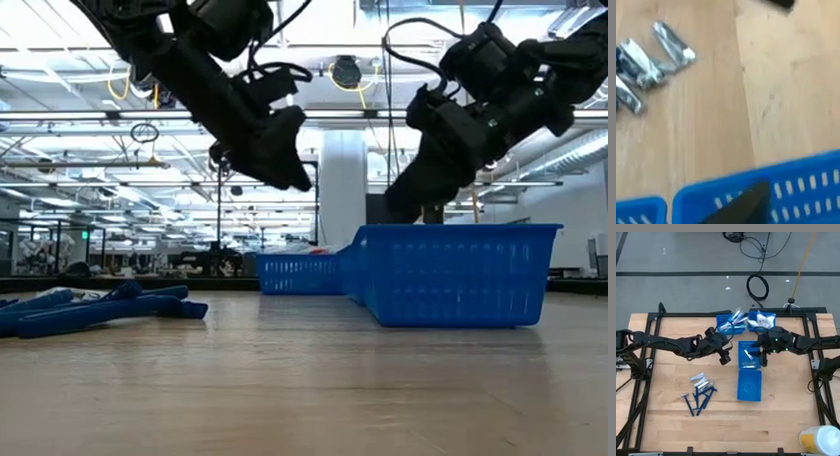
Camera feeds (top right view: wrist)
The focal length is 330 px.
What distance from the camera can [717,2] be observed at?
42.1 cm

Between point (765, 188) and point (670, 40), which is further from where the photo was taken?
point (670, 40)

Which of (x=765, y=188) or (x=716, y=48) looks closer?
(x=765, y=188)

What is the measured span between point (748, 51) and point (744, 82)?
0.149ft

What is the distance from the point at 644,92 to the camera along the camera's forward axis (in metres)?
0.344

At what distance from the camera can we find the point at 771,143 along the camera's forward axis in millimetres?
260

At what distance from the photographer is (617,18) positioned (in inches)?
17.80

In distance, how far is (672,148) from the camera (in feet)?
0.940

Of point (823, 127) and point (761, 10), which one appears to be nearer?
point (823, 127)

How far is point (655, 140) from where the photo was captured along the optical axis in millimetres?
298

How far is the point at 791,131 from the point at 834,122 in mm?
36

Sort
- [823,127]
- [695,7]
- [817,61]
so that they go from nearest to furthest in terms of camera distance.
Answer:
[823,127] → [817,61] → [695,7]

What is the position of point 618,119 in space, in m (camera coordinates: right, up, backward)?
(-0.098, -0.008, -0.328)

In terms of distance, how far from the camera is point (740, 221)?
75 mm

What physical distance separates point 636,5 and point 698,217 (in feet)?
1.153

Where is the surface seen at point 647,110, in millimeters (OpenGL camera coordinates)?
(-71, 0, -325)

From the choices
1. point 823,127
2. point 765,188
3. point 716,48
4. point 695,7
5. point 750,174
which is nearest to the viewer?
point 765,188

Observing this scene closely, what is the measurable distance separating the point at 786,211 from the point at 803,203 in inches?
0.47

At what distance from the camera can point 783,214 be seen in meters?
0.200

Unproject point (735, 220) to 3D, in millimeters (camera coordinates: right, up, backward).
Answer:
(2, -25, -75)

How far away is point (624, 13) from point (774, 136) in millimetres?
291

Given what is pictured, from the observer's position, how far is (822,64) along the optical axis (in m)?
0.302
